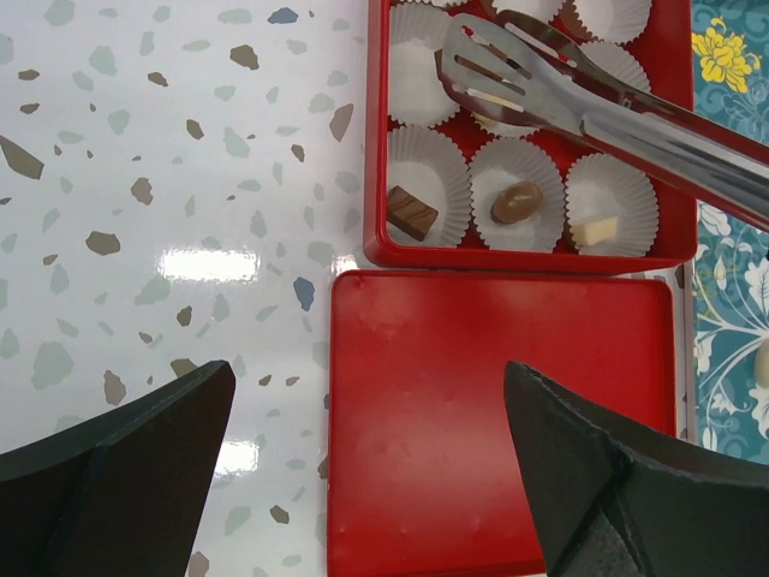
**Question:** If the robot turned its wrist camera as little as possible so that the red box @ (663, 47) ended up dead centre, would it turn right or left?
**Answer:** Right

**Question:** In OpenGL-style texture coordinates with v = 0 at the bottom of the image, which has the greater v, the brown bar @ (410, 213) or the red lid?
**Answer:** The brown bar

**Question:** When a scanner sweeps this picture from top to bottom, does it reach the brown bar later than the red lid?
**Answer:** No

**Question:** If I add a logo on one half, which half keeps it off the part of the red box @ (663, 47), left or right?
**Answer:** Left

